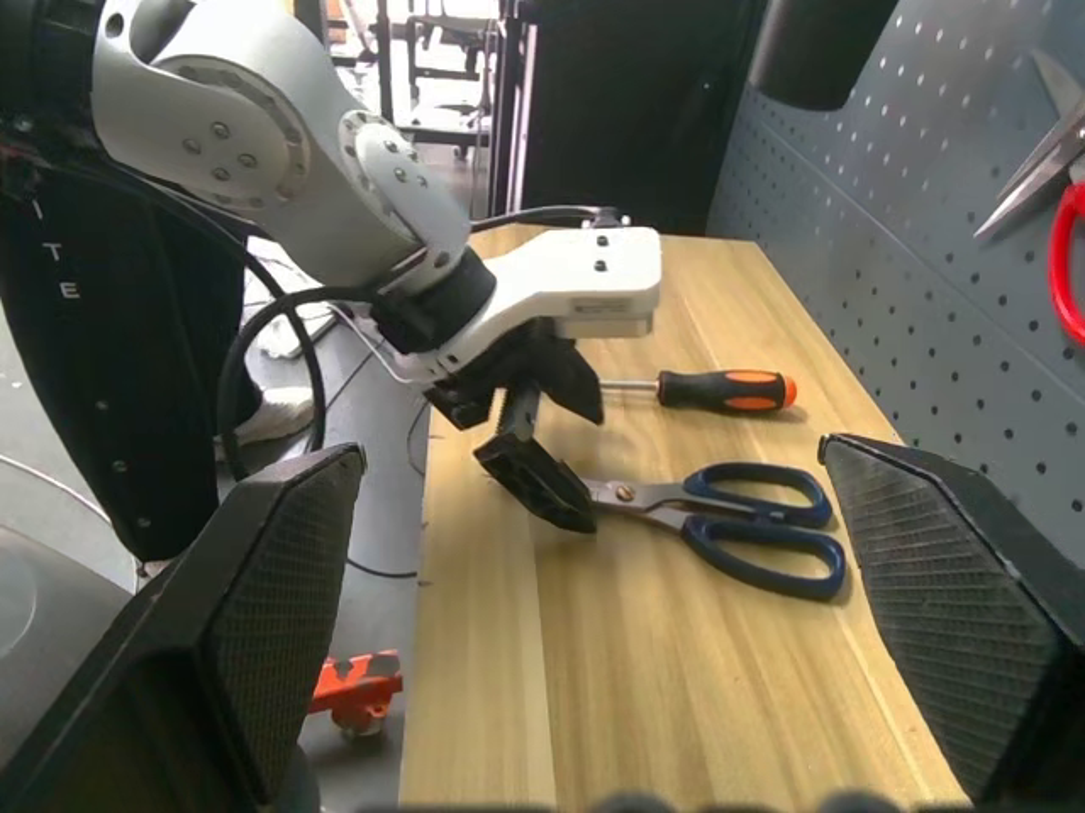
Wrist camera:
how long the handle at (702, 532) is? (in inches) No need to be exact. around 3 in
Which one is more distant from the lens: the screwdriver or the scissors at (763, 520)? The farther one is the screwdriver.
